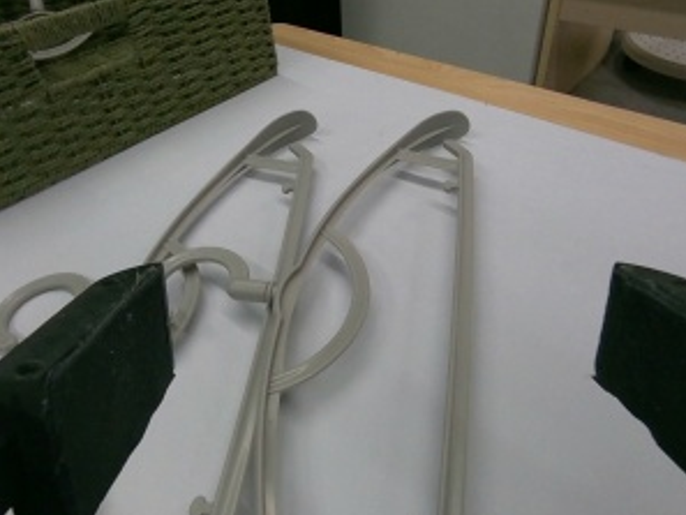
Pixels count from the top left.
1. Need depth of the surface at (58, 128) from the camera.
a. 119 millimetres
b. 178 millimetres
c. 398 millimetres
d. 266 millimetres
c
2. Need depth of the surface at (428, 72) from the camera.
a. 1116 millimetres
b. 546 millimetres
b
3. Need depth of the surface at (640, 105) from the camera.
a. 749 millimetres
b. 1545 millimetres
b
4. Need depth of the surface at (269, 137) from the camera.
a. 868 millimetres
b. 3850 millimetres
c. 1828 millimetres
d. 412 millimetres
d
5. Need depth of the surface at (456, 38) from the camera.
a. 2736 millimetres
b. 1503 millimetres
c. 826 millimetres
b
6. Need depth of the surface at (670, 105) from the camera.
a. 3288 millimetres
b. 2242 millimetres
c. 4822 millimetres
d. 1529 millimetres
d
